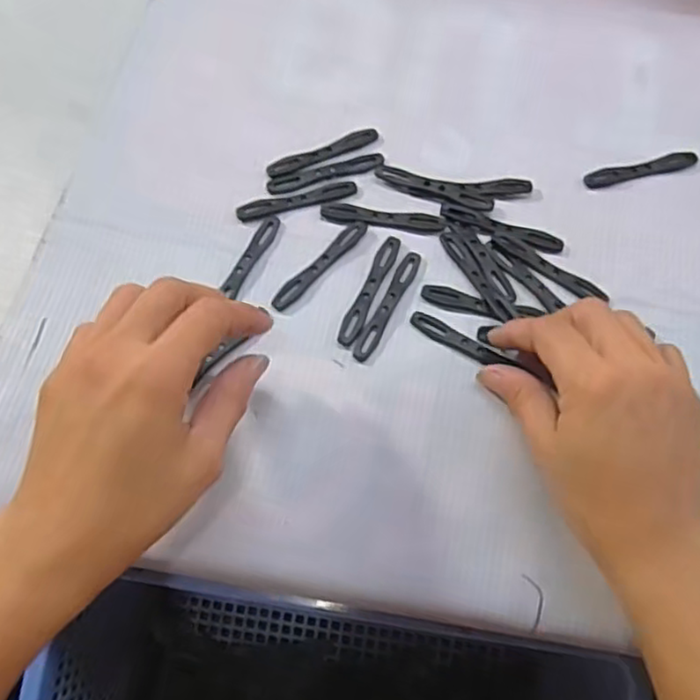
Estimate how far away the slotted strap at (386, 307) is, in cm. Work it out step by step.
Endpoints: (417, 253), (356, 361)
Real size ≈ 6.5 cm
Size in the image = sqrt((417 - 356)^2 + (361 - 253)^2) = 124 px
Focal length ≈ 680 px
Depth = focal length * real size / size in the image = 680 * 6.5 / 124 = 35.6 cm
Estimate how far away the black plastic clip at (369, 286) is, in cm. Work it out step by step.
Endpoints: (395, 237), (341, 346)
Real size ≈ 6.4 cm
Size in the image = sqrt((395 - 341)^2 + (346 - 237)^2) = 122 px
Depth = focal length * real size / size in the image = 680 * 6.4 / 122 = 35.7 cm
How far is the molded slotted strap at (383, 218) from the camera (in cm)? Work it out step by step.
Endpoints: (320, 210), (446, 227)
Real size ≈ 7.0 cm
Size in the image = sqrt((446 - 320)^2 + (227 - 210)^2) = 127 px
Depth = focal length * real size / size in the image = 680 * 7.0 / 127 = 37.5 cm
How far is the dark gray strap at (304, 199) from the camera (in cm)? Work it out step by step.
Endpoints: (236, 215), (357, 185)
Real size ≈ 7.0 cm
Size in the image = sqrt((357 - 236)^2 + (215 - 185)^2) = 125 px
Depth = focal length * real size / size in the image = 680 * 7.0 / 125 = 38.1 cm
